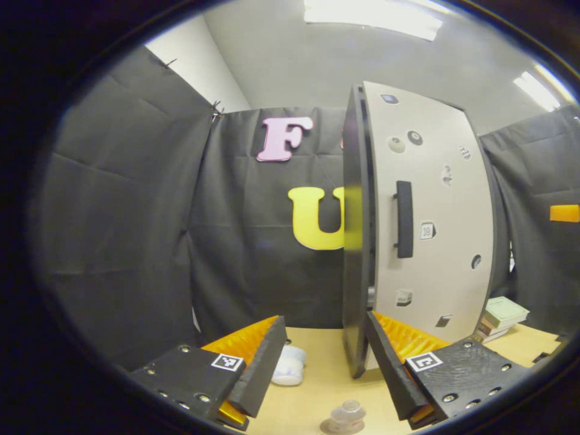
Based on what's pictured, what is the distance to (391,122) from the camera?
33.0 cm

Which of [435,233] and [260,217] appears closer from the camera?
[435,233]

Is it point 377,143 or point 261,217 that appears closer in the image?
point 377,143

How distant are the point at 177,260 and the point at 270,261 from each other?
0.431 meters

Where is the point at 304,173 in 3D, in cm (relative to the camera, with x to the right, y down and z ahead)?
(6.2, -23.4, 88.6)

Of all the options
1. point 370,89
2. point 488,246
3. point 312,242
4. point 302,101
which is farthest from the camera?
point 302,101

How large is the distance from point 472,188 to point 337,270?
0.597 m

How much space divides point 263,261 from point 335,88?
2418mm

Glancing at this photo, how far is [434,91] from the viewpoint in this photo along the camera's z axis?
1365 mm

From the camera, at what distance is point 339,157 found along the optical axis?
34.81 inches

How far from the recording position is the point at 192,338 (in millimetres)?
663

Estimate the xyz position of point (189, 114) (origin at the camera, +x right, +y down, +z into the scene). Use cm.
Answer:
(-58.1, -62.1, 80.7)

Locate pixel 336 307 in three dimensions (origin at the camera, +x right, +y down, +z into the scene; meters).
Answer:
(0.181, 0.432, 0.712)

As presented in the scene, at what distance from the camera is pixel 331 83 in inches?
71.55

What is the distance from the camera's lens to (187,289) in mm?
752

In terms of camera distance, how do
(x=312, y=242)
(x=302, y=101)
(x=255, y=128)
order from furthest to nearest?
(x=302, y=101) → (x=255, y=128) → (x=312, y=242)

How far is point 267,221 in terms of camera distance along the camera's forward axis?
84.3cm

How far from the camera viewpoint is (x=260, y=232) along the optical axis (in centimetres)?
83.5

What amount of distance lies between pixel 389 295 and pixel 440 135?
1.385 feet

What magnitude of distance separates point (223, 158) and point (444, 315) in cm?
112.9

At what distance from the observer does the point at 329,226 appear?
781 mm

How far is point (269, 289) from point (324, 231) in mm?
375

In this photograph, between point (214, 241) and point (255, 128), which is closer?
point (214, 241)
